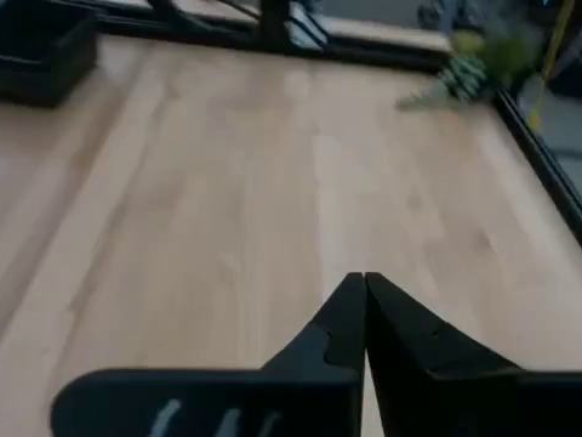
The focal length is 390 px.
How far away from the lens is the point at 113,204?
387 mm

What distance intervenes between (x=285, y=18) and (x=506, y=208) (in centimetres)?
42.9

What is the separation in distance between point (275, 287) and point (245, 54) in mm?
427

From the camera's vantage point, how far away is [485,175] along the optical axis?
472 millimetres

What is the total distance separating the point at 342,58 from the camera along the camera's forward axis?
63.4cm

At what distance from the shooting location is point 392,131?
1.700 ft

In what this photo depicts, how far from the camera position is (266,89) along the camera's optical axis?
55.5 centimetres

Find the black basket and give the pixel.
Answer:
[18, 55]

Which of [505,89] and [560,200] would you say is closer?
[560,200]

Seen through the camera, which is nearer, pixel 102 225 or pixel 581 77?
pixel 102 225

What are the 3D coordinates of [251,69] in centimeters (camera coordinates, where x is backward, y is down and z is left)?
(-58.8, -22.1, 5.7)

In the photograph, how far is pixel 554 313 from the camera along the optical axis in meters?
0.342

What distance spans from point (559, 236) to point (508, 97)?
0.265 meters

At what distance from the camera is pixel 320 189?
0.427m

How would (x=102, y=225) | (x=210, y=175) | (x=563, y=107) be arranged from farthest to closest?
(x=563, y=107) → (x=210, y=175) → (x=102, y=225)

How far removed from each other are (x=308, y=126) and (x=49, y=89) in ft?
0.968

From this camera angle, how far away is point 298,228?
0.386 metres

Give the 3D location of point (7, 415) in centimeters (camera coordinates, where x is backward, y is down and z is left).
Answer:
(-25.9, 12.4, 17.7)
